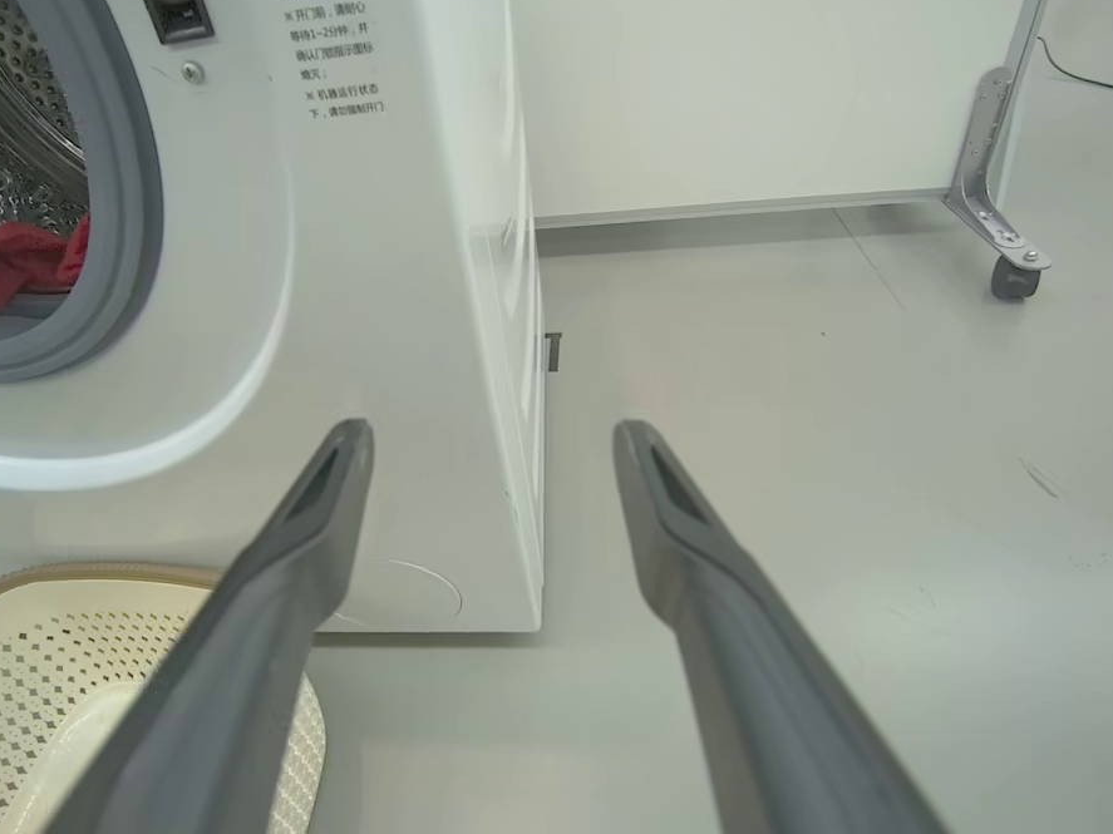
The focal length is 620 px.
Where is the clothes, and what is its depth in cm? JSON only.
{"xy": [16, 263], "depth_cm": 39.8}
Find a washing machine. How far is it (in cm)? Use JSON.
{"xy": [370, 306], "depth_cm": 28.5}
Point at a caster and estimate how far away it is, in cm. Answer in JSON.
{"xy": [1011, 277], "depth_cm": 69.5}
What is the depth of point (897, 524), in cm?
52.2
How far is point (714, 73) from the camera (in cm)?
72.4
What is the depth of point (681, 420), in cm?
66.1
